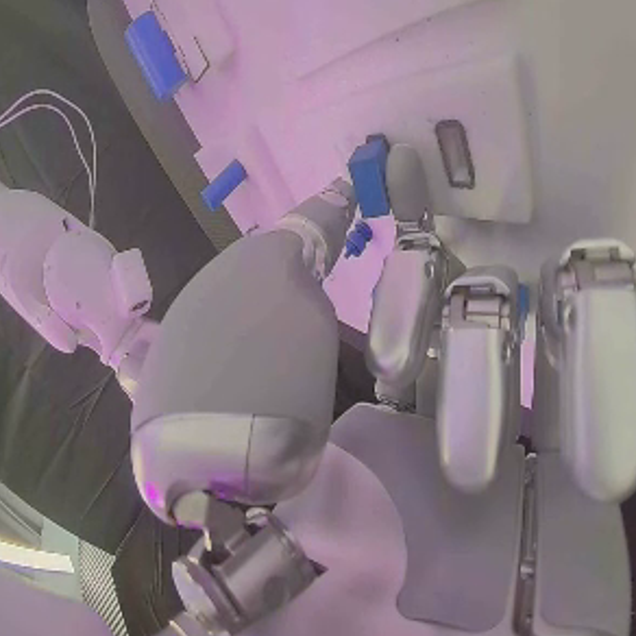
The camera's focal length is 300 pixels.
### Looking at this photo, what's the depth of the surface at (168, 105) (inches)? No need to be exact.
The surface at (168, 105) sits about 12 in away.

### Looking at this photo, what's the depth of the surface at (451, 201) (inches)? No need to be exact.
The surface at (451, 201) sits about 4 in away.

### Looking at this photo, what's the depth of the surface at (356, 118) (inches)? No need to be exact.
The surface at (356, 118) sits about 5 in away.

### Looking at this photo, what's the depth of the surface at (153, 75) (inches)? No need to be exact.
The surface at (153, 75) sits about 7 in away.

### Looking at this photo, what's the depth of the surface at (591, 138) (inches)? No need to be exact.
The surface at (591, 138) sits about 2 in away.

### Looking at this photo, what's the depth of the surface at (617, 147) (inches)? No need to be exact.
The surface at (617, 147) sits about 2 in away.

